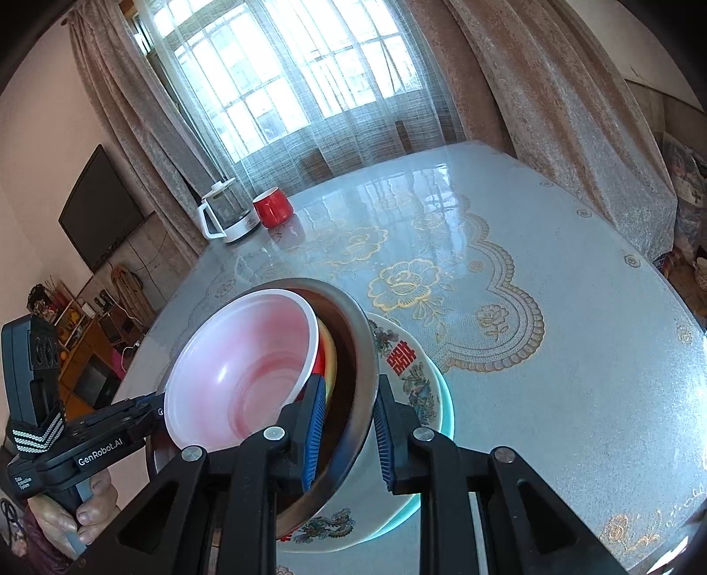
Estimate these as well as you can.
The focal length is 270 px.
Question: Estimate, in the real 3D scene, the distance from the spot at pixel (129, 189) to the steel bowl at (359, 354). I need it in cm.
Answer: 172.6cm

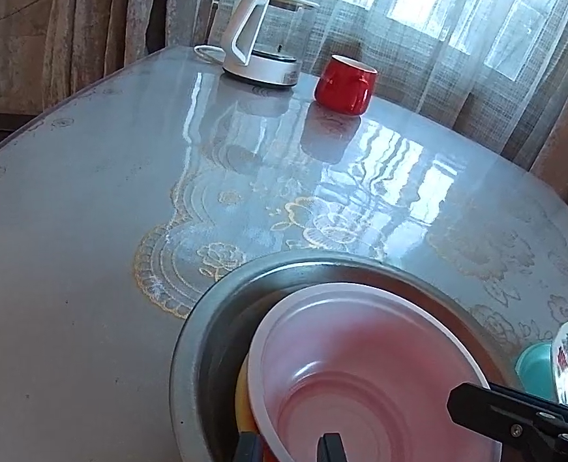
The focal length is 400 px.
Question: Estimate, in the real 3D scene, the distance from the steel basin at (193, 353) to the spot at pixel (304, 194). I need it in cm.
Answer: 25.3cm

